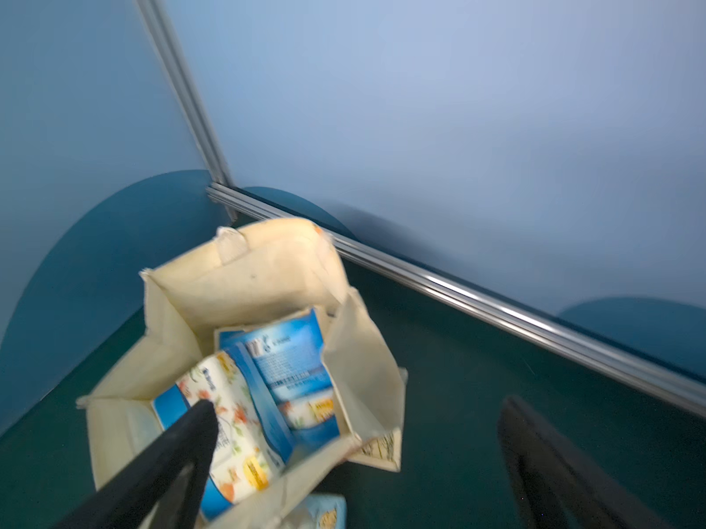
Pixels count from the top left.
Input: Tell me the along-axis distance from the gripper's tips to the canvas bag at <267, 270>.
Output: approx. 306 mm
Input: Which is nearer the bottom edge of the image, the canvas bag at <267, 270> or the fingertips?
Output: the fingertips
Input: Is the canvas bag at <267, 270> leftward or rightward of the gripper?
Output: left
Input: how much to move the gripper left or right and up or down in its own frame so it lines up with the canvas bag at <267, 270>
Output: left: 120 mm, down: 121 mm
